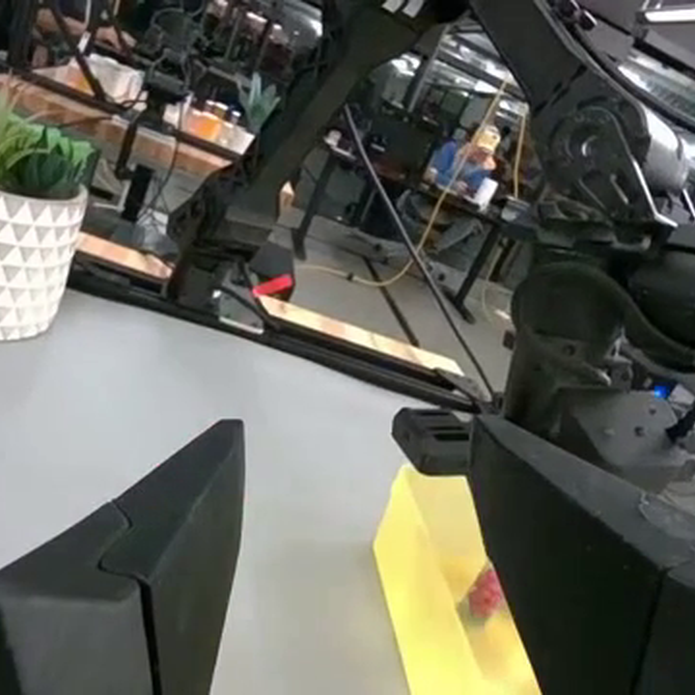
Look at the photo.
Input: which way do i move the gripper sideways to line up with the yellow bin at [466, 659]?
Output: Right
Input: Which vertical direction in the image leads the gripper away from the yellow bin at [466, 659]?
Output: Up
